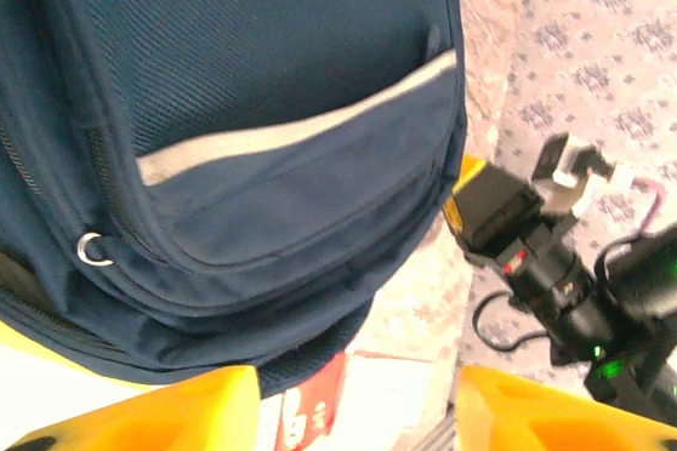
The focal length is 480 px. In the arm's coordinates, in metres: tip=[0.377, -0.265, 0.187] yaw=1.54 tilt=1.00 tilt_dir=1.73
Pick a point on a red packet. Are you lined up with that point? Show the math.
Red packet: at (308, 414)
Spot straight below the gripper: (29, 253)
Error right in the image: about 0.191 m
Error up in the image: about -0.213 m
Image right, in the arm's axes = (cos(yaw), sin(yaw)) = (cos(1.54), sin(1.54)) = (0.031, 1.000)
Image up, in the arm's axes = (-sin(yaw), cos(yaw)) = (-1.000, 0.031)
Move = error right * image right + error up * image up = 0.191 * (0.031, 1.000) + (-0.213) * (-1.000, 0.031) = (0.219, 0.184) m
Goal = tip + move = (0.377, -0.265) + (0.219, 0.184) = (0.596, -0.081) m
Distance to move = sqrt(0.219^2 + 0.184^2) = 0.286 m
Lined up (within 0.02 m)? 0.286 >= 0.02, so no
